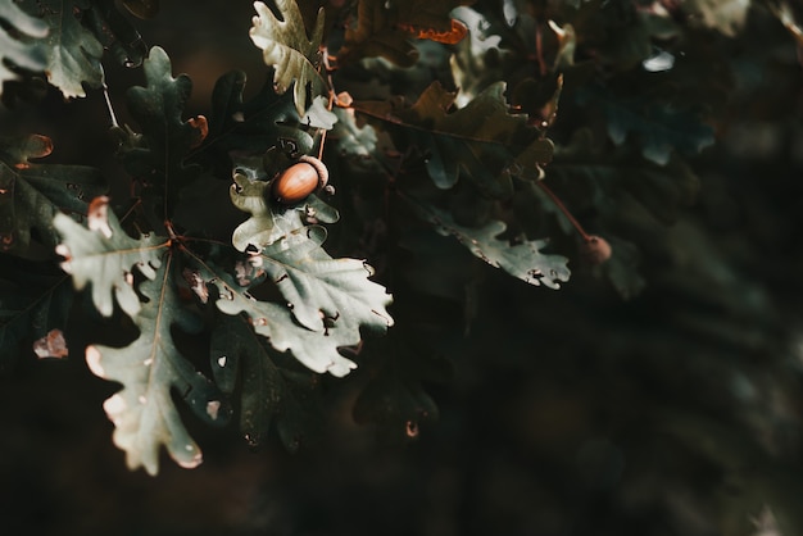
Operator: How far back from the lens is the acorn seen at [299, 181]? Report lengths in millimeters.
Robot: 592
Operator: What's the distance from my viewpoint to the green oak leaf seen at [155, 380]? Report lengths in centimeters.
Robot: 57.2
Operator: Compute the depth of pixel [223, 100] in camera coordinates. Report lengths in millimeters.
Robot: 608
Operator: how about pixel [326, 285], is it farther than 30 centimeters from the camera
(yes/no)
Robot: yes
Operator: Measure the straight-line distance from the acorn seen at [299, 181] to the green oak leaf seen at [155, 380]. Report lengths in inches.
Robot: 4.1
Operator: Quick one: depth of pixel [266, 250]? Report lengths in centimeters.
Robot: 59.3
